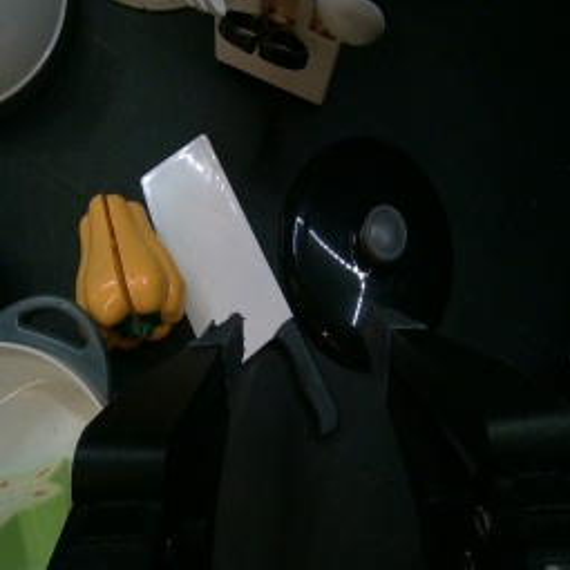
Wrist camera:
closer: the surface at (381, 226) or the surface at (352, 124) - The surface at (381, 226).
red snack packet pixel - No red snack packet visible.
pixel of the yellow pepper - (121, 267)
